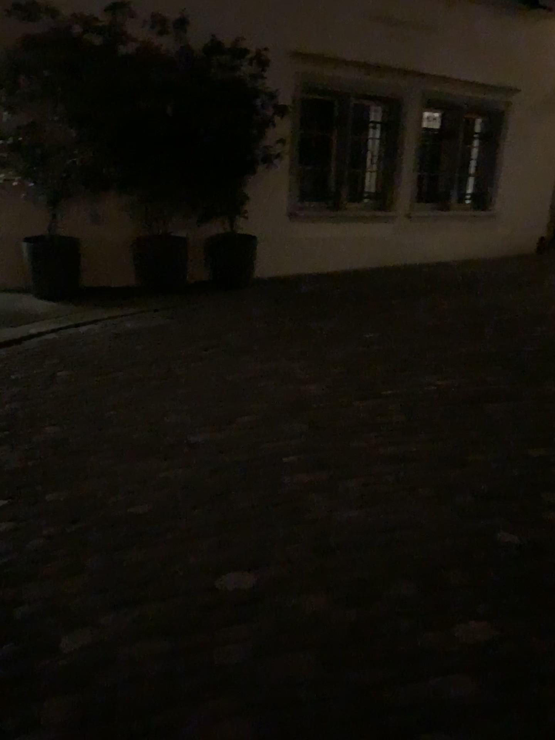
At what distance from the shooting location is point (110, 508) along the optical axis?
8.13 feet

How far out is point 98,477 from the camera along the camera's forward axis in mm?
2723

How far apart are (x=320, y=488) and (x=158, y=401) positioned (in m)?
1.29

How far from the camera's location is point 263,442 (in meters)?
3.07

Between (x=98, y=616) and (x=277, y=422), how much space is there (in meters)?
1.57

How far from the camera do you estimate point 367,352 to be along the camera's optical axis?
4.48 m

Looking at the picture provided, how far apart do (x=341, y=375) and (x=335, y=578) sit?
6.68 feet

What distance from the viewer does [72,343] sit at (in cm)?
469

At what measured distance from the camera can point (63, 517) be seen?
95.2 inches

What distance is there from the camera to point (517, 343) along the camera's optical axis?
470cm

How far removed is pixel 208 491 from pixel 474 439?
1377mm

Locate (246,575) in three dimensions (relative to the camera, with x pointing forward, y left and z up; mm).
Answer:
(2088, 104, -725)

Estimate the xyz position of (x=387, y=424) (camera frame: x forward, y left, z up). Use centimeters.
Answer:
(326, -59, -33)

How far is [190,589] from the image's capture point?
2.02 m

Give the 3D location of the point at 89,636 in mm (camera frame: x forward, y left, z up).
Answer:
(1822, 554, -813)

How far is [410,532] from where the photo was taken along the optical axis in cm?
233

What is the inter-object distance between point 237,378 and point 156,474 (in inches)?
50.7
